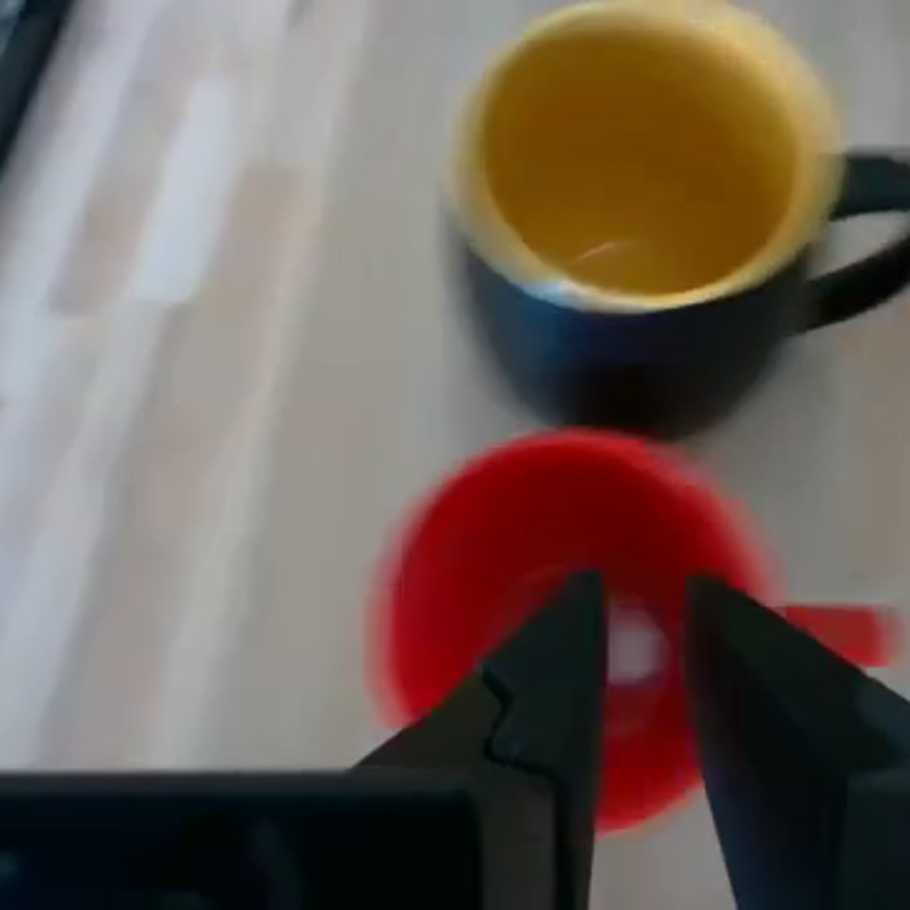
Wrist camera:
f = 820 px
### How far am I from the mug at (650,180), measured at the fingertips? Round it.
6 inches.

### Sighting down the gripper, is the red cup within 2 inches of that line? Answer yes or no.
Yes.

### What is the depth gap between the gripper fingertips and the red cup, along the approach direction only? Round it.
4 inches.

